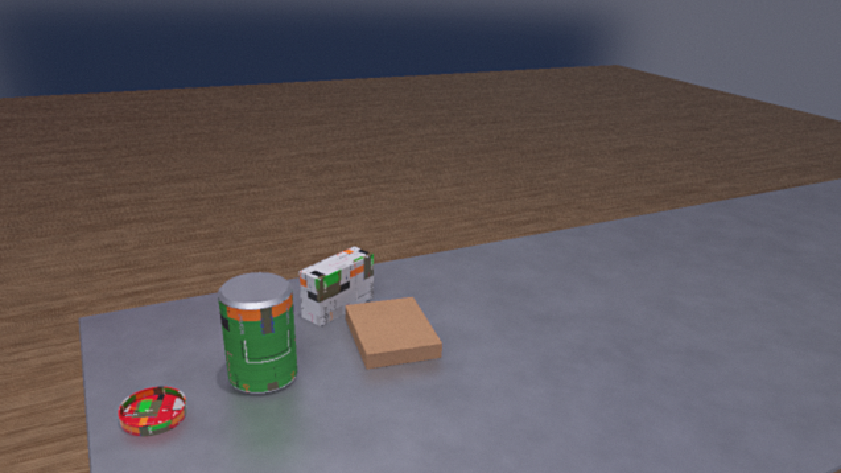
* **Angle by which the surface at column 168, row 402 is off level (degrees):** 2
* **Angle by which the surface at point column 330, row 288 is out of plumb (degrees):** 0
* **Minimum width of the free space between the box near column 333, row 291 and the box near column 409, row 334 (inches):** 0.4
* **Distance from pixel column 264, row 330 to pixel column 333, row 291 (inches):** 6.6
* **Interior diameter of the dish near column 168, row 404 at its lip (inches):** 2.3
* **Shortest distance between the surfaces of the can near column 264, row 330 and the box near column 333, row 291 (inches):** 3.0
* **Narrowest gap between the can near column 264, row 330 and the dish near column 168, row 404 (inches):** 1.9
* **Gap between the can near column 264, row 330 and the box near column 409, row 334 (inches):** 2.9
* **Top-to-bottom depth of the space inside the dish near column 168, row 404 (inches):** 0.4
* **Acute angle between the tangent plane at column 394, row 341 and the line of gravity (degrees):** 90
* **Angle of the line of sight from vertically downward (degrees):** 66
